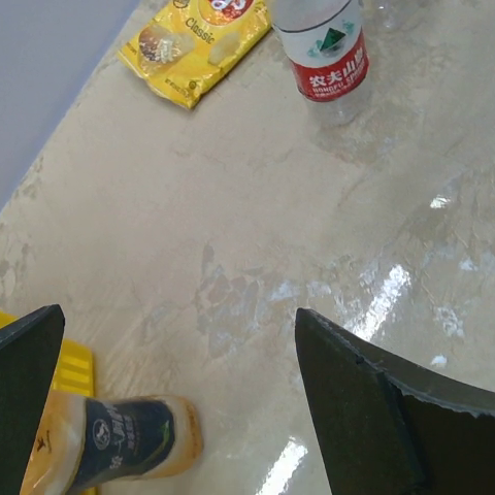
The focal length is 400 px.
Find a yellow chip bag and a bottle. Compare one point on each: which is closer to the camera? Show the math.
Yellow chip bag: pixel (196, 38), depth ≈ 52.3 cm
Bottle: pixel (320, 31), depth ≈ 29.4 cm
Comparison: 29.4 < 52.3
Closer: bottle
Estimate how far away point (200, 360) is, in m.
0.381
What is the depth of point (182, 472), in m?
0.352
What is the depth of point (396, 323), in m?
0.314
